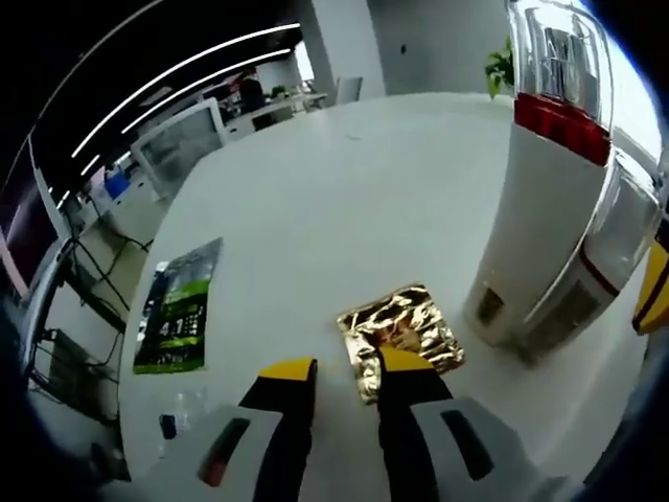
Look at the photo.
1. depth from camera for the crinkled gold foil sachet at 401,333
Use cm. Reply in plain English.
The depth is 12.8 centimetres.
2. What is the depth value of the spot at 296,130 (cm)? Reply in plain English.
Depth: 60.7 centimetres.
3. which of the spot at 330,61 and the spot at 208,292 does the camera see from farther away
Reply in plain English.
The spot at 330,61 is further away.
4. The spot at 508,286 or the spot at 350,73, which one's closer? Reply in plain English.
The closer one is the spot at 508,286.
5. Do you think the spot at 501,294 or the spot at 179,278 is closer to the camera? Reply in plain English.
The spot at 501,294 is the nearer one.
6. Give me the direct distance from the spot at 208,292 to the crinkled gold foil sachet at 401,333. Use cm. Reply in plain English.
Around 17.6 centimetres.
